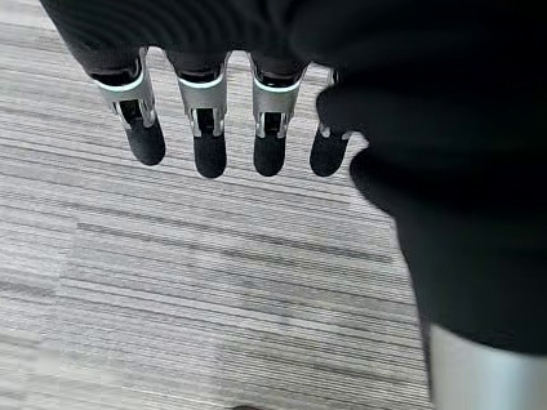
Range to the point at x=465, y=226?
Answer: 64 mm.
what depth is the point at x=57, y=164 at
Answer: 549 mm.
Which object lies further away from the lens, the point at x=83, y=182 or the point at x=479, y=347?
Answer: The point at x=83, y=182.
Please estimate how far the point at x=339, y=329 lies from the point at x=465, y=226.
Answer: 470 mm.
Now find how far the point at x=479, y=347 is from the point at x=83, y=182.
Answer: 561 mm.
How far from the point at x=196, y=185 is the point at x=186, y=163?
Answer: 36 mm.
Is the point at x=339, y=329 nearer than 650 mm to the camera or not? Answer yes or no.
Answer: Yes.
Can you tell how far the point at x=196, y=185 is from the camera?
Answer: 555 mm.
